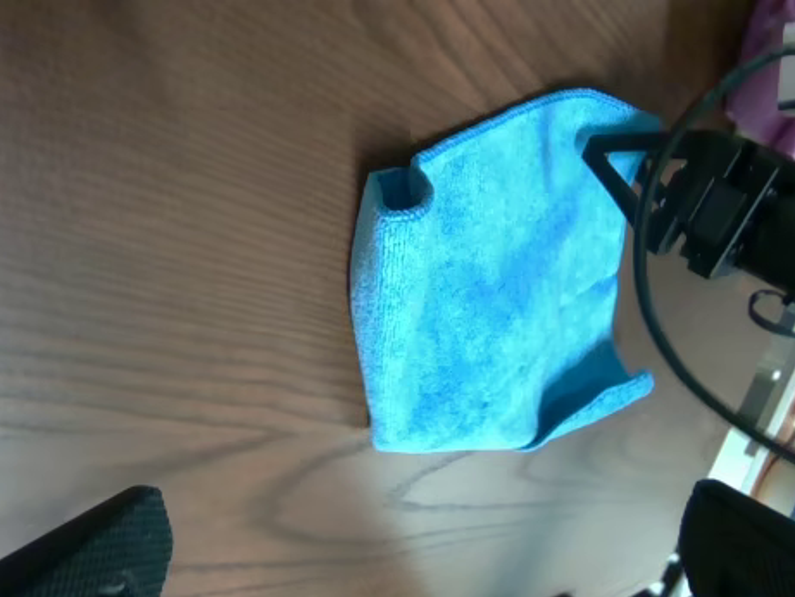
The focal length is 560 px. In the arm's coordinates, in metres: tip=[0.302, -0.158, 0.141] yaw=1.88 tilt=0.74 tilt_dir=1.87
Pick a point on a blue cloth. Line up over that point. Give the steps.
Blue cloth: pixel (488, 240)
Where the gripper would land: (118, 261)
Gap right in the picture ≈ 0.190 m
Gap up in the picture ≈ -0.033 m, after correcting for the viewing angle (in raw pixels, the point is above the landing spot)
Picture right, in the arm's axes = (cos(yaw), sin(yaw)) = (cos(1.88), sin(1.88)) = (-0.304, 0.953)
Picture up, in the arm's axes = (-sin(yaw), cos(yaw)) = (-0.953, -0.304)
Move = gap right * picture right + gap up * picture up = 0.190 * (-0.304, 0.953) + (-0.033) * (-0.953, -0.304) = (-0.026, 0.191) m
Goal = tip + move = (0.302, -0.158) + (-0.026, 0.191) = (0.276, 0.033) m
Distance to move = sqrt((-0.026)^2 + 0.191^2) = 0.193 m
Lined up before the move (within 0.02 m)? 0.193 >= 0.02, so no
